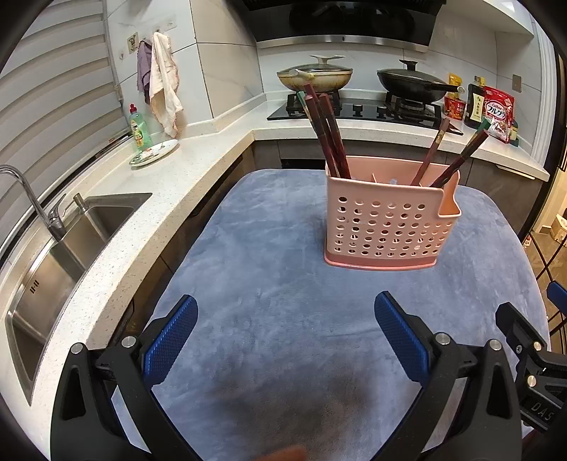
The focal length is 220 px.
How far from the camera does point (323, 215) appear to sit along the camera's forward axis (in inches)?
15.58

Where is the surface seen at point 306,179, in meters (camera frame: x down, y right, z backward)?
(-0.118, 0.052, -0.494)

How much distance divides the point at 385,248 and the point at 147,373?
283 millimetres

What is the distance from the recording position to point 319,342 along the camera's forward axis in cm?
23.3

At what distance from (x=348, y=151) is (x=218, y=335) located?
25.03 inches

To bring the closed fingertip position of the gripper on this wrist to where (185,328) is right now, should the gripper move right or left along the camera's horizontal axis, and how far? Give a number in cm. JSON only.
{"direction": "left", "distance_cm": 4.9}

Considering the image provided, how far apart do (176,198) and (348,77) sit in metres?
0.793

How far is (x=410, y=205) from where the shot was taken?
0.707 ft

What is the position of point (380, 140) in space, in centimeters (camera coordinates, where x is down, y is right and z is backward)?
(-28.0, 29.9, -59.3)

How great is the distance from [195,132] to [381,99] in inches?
36.57

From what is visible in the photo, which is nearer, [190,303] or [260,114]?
[190,303]

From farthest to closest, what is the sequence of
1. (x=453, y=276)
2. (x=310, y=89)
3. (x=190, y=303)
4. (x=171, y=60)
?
(x=171, y=60) > (x=453, y=276) > (x=310, y=89) > (x=190, y=303)

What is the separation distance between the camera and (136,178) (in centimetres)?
54.0

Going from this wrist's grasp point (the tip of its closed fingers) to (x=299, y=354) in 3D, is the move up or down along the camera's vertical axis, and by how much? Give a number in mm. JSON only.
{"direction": "down", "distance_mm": 110}

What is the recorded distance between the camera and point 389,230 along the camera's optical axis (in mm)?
247

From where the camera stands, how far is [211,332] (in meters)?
0.252

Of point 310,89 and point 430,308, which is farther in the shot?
point 430,308

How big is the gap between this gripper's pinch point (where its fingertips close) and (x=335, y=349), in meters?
0.153

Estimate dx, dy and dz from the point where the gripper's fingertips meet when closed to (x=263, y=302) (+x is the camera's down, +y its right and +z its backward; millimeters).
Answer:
(62, -27, -151)

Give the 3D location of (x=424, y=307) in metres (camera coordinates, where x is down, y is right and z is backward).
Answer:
(0.106, 0.192, -0.240)

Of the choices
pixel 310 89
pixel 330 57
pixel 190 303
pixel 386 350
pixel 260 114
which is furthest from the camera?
pixel 260 114

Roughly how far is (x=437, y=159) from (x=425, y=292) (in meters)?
0.560

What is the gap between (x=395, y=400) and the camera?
0.163 meters

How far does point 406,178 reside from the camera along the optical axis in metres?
0.255

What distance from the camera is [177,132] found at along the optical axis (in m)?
0.720

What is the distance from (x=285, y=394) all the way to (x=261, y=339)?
76 millimetres

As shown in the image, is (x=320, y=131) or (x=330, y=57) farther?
(x=330, y=57)
